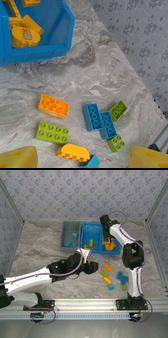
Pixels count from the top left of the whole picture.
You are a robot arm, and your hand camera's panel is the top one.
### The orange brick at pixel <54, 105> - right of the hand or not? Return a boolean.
False

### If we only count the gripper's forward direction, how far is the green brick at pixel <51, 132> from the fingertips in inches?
6.9

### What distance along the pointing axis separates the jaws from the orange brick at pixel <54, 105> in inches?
8.8

